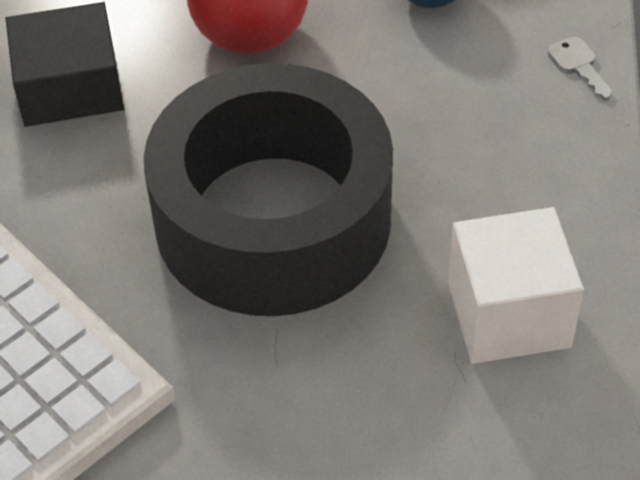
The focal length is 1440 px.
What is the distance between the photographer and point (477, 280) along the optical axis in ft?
1.981

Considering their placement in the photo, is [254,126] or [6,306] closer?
[6,306]

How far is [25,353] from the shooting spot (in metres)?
0.620

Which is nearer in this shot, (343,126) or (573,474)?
(573,474)

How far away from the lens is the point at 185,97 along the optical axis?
66.8 cm

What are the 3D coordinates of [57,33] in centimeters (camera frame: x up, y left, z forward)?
(10.3, 13.1, 71.8)

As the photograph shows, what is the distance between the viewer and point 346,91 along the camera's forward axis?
2.192 feet

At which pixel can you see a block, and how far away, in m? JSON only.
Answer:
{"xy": [63, 64], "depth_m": 0.704}

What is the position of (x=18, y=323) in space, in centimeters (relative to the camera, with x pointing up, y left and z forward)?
(-3.7, 13.2, 62.9)

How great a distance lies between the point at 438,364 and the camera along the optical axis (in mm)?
632

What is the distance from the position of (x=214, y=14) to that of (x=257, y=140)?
0.071 meters

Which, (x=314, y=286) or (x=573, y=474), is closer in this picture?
(x=573, y=474)

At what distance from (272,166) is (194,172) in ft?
0.153

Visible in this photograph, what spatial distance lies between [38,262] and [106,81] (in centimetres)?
10.7

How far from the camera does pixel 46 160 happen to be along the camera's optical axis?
709 millimetres

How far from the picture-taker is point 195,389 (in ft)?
2.057

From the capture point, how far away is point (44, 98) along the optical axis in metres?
0.709

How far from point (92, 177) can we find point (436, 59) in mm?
188
